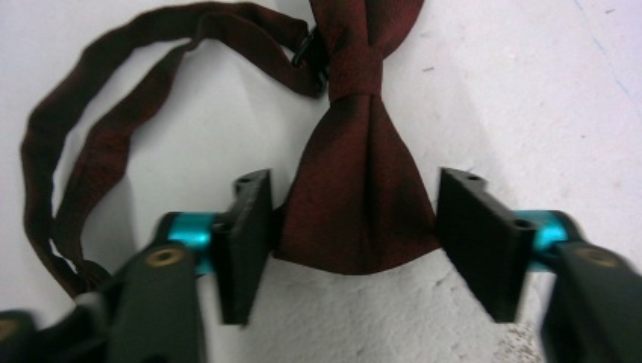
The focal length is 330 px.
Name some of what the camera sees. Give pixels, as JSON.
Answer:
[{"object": "dark red cloth bow tie", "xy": [356, 182]}]

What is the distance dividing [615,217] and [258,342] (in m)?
0.140

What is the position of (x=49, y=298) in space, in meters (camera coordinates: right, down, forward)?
(-0.086, 0.038, 0.104)

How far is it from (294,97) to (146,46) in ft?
0.190

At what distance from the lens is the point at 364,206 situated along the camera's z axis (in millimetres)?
88

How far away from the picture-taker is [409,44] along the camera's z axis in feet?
0.425

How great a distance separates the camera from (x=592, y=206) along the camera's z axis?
0.125 metres

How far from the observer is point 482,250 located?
7.4cm

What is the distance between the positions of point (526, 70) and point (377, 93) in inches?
3.34

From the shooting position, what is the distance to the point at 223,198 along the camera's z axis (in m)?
0.113

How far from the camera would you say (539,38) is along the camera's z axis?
0.445 feet

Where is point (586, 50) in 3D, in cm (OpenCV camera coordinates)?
(11.1, -5.5, 13.7)

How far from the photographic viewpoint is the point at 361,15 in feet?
0.337

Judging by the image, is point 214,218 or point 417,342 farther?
point 417,342

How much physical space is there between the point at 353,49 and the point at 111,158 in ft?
0.288

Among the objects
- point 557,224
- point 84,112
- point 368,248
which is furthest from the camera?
point 84,112

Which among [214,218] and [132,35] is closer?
[214,218]

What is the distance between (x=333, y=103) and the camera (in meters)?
0.088
